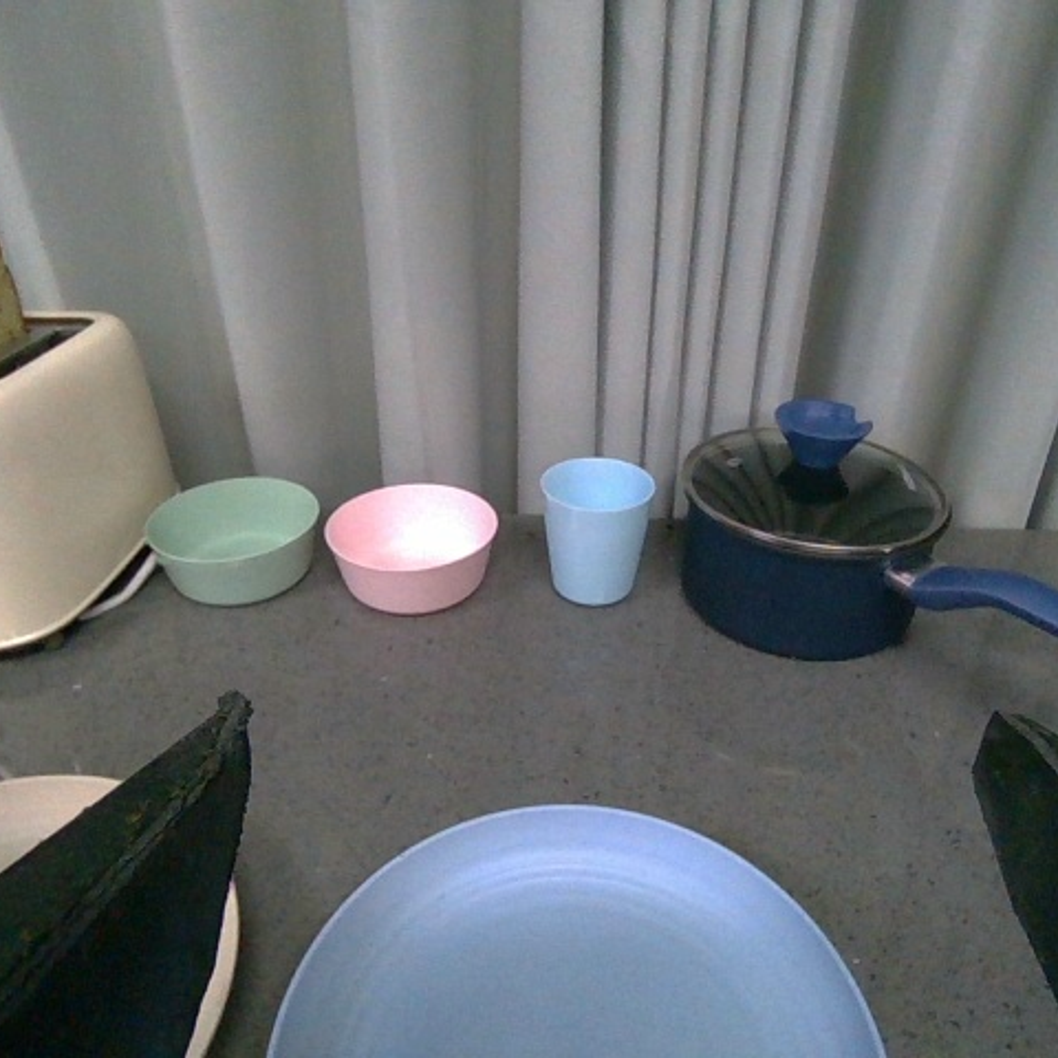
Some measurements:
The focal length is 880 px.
To grasp the green bowl at 261,516, what opening width is needed? Use cm. Format: JSON
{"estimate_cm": 11.0}

Which of these is closer to the viewer: the green bowl at 261,516 or the pot at 814,527? Format: JSON
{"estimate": "pot"}

Between the pink bowl at 408,545 and the pot at 814,527, how far is it? Use cm. Format: JSON
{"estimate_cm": 28.6}

